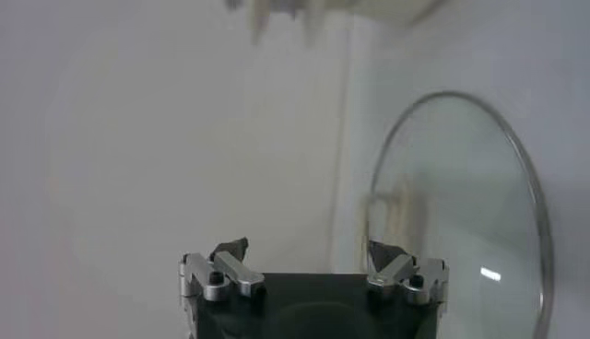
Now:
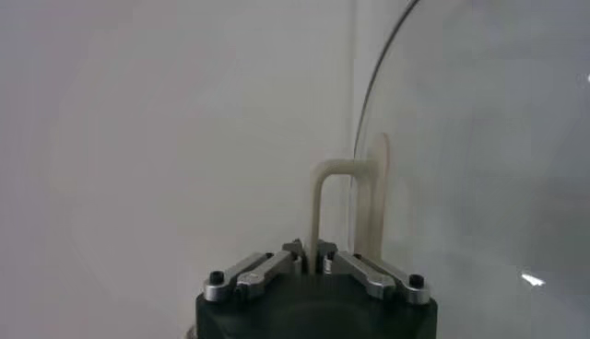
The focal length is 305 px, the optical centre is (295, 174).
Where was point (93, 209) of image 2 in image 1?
[101, 236]
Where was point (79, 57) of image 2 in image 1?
[99, 106]
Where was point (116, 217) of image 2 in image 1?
[122, 244]
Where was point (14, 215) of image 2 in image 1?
[29, 240]
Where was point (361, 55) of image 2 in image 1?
[337, 111]
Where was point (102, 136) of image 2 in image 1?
[114, 173]
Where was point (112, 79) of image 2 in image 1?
[126, 125]
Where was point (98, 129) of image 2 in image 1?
[111, 166]
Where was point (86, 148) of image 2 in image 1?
[99, 183]
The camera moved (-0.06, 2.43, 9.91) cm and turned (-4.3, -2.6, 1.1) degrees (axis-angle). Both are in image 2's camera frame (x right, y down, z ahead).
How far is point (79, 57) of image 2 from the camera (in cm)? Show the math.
Same point in image 1: (99, 106)
Lens distortion: small
Corrected for the turn = (99, 106) rotated by (4.3, 2.6, -1.1) degrees = (113, 87)
Disparity in x = 113 - 79 = 34 px
Pixels from centre = 113 - 295 = -182 px
Depth = (focal length · move right - pixels from centre · move ahead) / disparity = (305 · (-0.06) - (-182) · 9.91) / 34 = (-18.3 - (-1803.62)) / 34 = 1785.32 / 34 = 52.5 cm
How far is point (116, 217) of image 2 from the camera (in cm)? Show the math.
Same point in image 1: (122, 244)
Lens distortion: small
Corrected for the turn = (122, 244) rotated by (4.3, 2.6, -1.1) degrees = (143, 222)
Disparity in x = 143 - 116 = 27 px
Pixels from centre = 143 - 295 = -152 px
Depth = (focal length · move right - pixels from centre · move ahead) / disparity = (305 · (-0.06) - (-152) · 9.91) / 27 = (-18.3 - (-1506.32)) / 27 = 1488.02 / 27 = 55.1 cm
